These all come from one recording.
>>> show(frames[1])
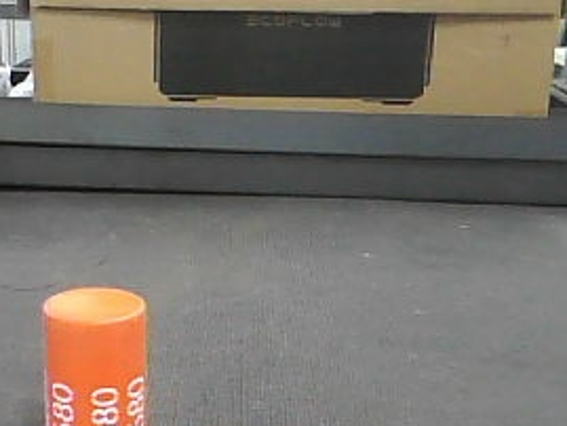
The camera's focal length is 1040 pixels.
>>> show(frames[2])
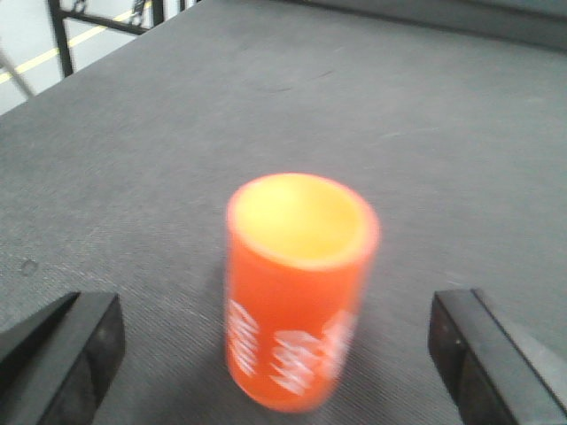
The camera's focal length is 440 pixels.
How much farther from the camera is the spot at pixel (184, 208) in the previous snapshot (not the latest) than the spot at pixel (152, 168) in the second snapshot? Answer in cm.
64.9 cm
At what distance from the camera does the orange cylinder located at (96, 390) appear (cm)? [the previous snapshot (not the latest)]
43.0 cm
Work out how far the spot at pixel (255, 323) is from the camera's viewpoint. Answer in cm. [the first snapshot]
65.0 cm
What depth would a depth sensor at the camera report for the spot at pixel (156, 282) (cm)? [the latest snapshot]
19.5 cm
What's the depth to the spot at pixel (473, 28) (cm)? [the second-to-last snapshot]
96.3 cm
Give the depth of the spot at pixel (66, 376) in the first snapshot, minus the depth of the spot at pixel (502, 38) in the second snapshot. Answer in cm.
-7.6 cm
